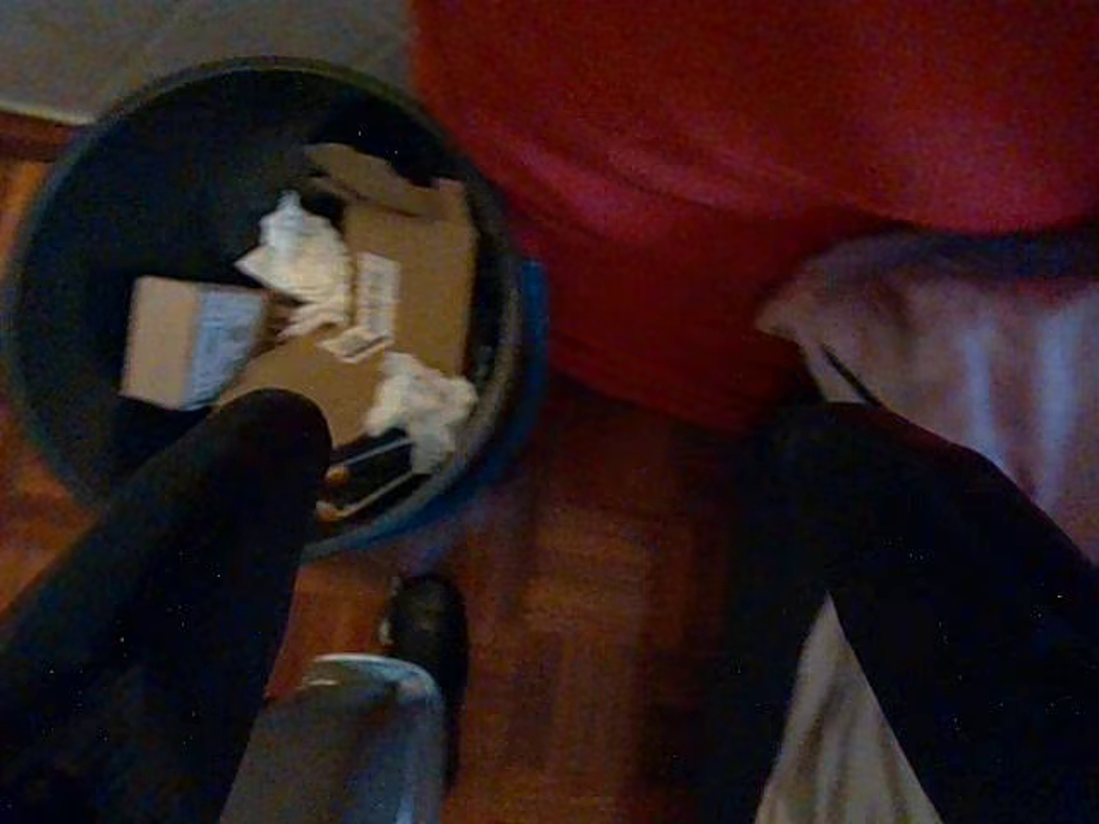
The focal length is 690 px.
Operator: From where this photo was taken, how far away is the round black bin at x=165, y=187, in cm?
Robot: 45.4 centimetres.
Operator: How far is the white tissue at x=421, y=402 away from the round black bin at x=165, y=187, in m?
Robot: roughly 0.225 metres
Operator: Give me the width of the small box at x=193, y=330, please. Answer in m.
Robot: About 0.081 metres.
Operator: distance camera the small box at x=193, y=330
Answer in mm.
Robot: Approximately 466 millimetres.
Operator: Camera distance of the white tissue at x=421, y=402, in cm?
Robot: Looks like 43.4 centimetres.
